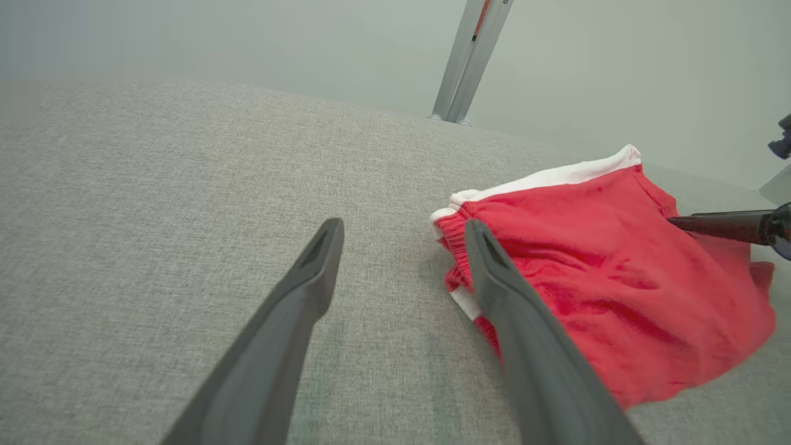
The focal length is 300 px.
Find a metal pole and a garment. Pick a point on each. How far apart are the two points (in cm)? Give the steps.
Metal pole: pixel (475, 57), depth ≈ 57.8 cm
Garment: pixel (605, 279), depth ≈ 15.4 cm
Gap across the image ≈ 33.7 cm
Depth gap = 57.8 − 15.4 = 42.4 cm
Straight-line distance = √(gap across the image² + depth gap²) = √(33.7² + 42.4²) = 54.2 cm
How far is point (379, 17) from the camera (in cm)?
52.8
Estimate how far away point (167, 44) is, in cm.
54.5
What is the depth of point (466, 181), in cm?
24.9
